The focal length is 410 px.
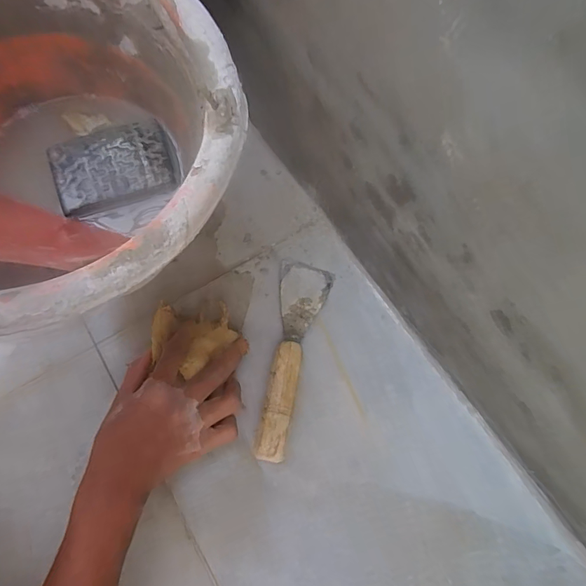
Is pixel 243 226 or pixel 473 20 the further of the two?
pixel 243 226

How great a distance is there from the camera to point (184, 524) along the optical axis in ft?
1.342

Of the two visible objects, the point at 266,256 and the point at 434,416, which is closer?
the point at 434,416

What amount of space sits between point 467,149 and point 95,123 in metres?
0.285

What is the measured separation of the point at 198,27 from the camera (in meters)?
0.249

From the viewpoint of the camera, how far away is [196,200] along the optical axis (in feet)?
0.696

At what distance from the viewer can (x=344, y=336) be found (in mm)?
482

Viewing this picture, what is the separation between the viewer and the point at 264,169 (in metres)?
0.556

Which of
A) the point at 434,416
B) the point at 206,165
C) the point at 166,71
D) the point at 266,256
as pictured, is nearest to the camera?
the point at 206,165

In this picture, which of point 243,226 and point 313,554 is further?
point 243,226

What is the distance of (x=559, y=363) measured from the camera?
0.306 meters

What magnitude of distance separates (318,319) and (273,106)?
0.853 feet

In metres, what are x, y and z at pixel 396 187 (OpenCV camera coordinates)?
(0.094, -0.096, 0.372)

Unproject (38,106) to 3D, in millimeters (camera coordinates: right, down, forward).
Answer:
(-209, -153, 336)

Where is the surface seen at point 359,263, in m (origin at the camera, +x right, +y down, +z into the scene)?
(0.083, -0.036, 0.513)

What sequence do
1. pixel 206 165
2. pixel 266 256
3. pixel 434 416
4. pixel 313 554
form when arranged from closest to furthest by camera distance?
pixel 206 165, pixel 313 554, pixel 434 416, pixel 266 256

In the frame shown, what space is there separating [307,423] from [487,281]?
237 mm

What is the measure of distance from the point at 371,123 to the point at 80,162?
0.238m

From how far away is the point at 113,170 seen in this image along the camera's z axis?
1.021ft

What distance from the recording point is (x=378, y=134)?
35.3cm

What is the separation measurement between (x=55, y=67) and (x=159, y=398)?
28.1 cm

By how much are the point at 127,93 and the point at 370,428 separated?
1.310 feet

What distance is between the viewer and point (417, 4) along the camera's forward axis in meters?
0.248
